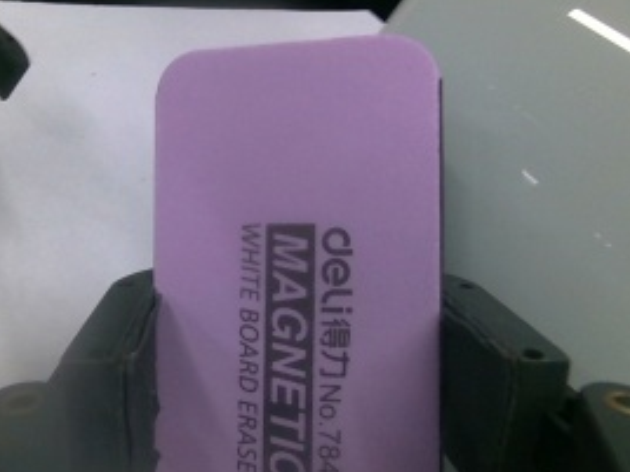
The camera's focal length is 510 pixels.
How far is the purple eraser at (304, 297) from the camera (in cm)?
7.8
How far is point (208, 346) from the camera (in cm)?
8.0
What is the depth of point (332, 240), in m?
0.08
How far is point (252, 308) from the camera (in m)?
0.08
